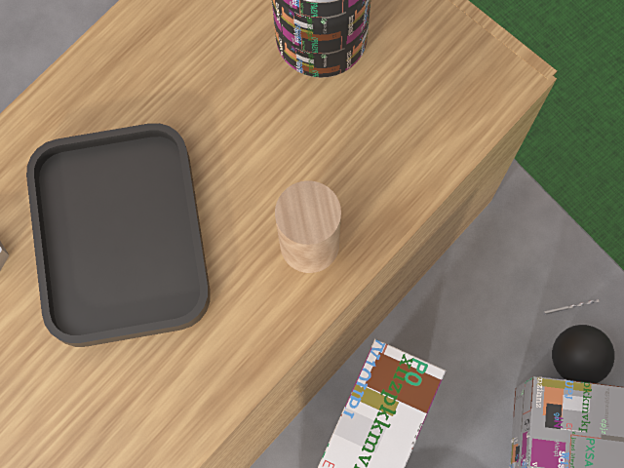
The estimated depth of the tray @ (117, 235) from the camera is 28.2 in.
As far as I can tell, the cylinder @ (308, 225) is 25.1 in from the camera.
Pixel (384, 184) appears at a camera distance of 28.6 in.
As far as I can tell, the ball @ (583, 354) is 37.1 in from the camera.
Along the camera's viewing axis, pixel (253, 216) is 28.4 in out.
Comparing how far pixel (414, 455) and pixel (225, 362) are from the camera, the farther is pixel (414, 455).
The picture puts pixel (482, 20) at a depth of 29.8 in.
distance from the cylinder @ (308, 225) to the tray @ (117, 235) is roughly 6.0 in
